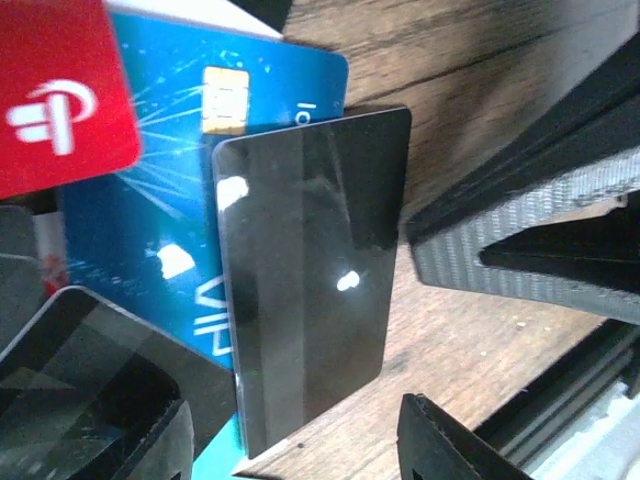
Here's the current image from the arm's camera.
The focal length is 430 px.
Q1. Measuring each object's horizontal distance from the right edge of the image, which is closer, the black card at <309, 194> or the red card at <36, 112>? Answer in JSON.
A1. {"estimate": "the black card"}

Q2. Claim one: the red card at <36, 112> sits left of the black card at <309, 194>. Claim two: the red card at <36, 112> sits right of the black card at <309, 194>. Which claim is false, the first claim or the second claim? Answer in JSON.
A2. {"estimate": "the second claim"}

